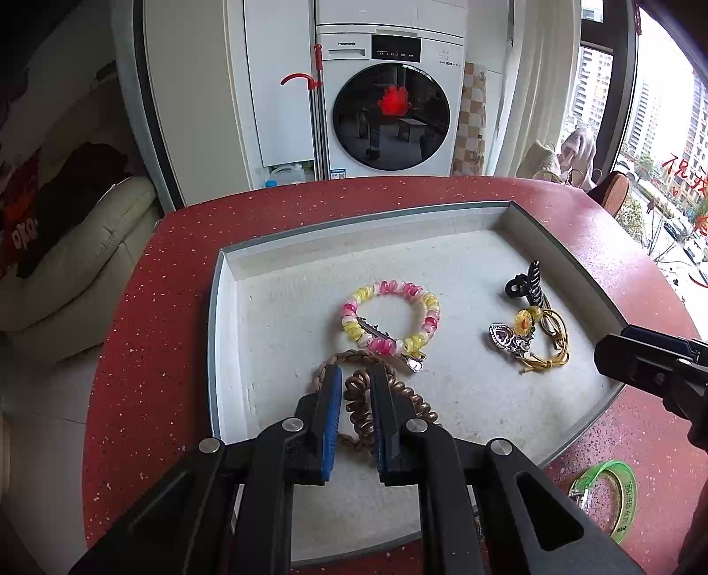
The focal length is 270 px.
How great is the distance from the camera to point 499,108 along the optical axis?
102.6 cm

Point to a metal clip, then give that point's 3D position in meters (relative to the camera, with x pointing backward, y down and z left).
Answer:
[414, 363], at (-0.158, 0.036, -0.035)

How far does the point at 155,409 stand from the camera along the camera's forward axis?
0.146 metres

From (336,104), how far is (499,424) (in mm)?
1118

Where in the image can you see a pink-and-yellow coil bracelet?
(392, 316)

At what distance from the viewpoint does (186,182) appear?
2.380 ft

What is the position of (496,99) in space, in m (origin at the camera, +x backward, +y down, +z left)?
(-0.981, -1.052, -0.724)

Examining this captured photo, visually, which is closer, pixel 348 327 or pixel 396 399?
pixel 396 399

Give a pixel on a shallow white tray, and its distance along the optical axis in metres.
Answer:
(275,270), 0.223 metres

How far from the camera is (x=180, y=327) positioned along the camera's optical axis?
0.634 feet

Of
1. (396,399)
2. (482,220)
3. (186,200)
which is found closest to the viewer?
(396,399)

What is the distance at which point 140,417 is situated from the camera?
0.141m

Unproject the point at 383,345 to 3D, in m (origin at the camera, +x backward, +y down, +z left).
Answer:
(-0.152, 0.024, -0.015)

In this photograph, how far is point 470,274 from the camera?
0.719 ft

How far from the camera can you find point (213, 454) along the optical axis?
62mm

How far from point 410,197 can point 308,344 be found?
229 millimetres

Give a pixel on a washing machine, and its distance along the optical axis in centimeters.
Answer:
[390, 102], 87.2 centimeters

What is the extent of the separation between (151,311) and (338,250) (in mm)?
188

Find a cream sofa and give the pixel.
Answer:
(89, 248)

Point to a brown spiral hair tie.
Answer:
(361,405)

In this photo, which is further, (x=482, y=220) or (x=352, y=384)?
(x=482, y=220)

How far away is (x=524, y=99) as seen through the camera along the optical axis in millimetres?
735

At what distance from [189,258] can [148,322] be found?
0.086 metres
